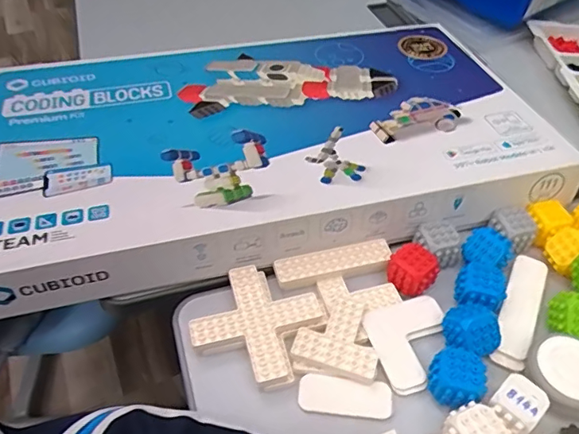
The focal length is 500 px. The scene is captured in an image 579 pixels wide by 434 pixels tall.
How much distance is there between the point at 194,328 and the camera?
1.252 ft

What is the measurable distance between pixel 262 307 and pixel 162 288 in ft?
0.283

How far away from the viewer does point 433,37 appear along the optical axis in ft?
2.072

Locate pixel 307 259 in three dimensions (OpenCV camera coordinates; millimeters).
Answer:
(15, 37, 433)

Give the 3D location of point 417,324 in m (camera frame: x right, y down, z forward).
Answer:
(0.102, 0.086, 0.400)

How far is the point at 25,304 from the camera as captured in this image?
15.19 inches

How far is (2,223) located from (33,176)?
0.055 metres

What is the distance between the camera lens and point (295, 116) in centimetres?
50.1

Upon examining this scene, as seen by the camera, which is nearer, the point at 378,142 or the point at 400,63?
the point at 378,142

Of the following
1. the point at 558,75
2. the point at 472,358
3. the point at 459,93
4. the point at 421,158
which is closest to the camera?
the point at 472,358

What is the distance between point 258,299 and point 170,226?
0.296 feet

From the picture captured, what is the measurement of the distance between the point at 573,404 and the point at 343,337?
16.4 cm

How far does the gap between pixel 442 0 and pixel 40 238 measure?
73.4cm

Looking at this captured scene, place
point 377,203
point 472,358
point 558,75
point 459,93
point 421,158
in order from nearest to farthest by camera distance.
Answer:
point 472,358 → point 377,203 → point 421,158 → point 459,93 → point 558,75

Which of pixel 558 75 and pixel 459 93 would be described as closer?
pixel 459 93

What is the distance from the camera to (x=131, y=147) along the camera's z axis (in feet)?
1.477

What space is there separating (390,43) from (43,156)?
0.416 meters

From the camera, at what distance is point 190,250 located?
39.5 centimetres

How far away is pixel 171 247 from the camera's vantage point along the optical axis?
38.7 centimetres

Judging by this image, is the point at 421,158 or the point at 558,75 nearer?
the point at 421,158

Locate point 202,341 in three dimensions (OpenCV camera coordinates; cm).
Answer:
(-6.5, 9.3, 37.5)

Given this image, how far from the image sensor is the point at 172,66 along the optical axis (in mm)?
547

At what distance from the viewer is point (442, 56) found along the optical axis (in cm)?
59.8
